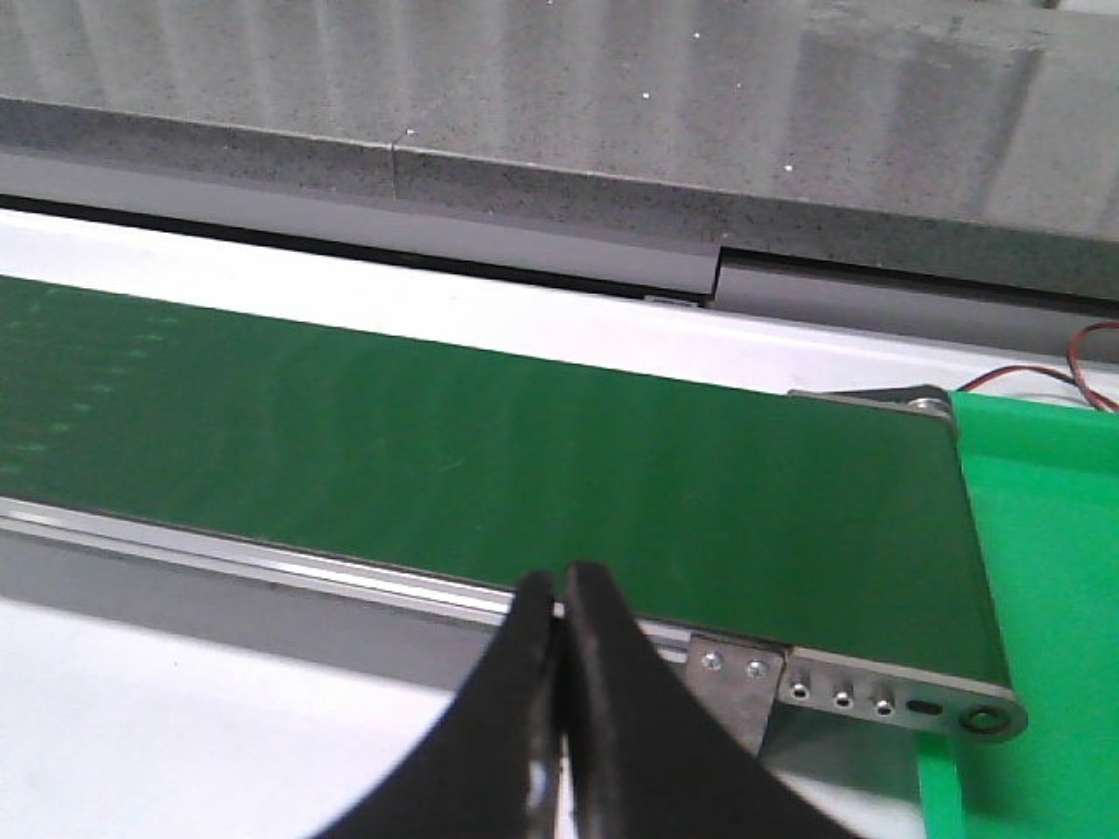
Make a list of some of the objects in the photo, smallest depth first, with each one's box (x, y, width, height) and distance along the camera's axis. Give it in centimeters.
green conveyor belt: [0, 280, 1007, 405]; 35.4 cm
green mat: [956, 395, 163, 444]; 48.2 cm
red and black wire: [956, 320, 163, 93]; 53.8 cm

